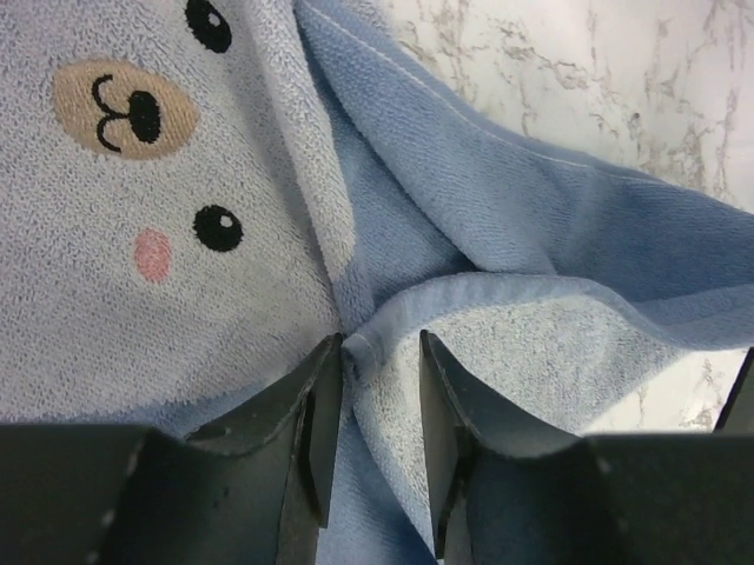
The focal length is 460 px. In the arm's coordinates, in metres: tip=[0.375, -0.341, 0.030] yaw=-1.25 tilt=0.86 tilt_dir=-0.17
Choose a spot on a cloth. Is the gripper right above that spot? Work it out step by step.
Cloth: pixel (239, 181)
Spot straight below the gripper: (378, 341)
Error right in the image ≈ -0.039 m
Error up in the image ≈ 0.050 m
Image right, in the arm's axes = (cos(yaw), sin(yaw)) = (cos(-1.25), sin(-1.25)) = (0.315, -0.949)
Image up, in the arm's axes = (-sin(yaw), cos(yaw)) = (0.949, 0.315)
Move = error right × image right + error up × image up = -0.039 × (0.315, -0.949) + 0.050 × (0.949, 0.315) = (0.035, 0.053) m
Goal = tip + move = (0.375, -0.341) + (0.035, 0.053) = (0.410, -0.288) m
Distance to move = √(0.035² + 0.053²) = 0.064 m
Lined up (within 0.02 m)? 0.064 ≥ 0.02, so no
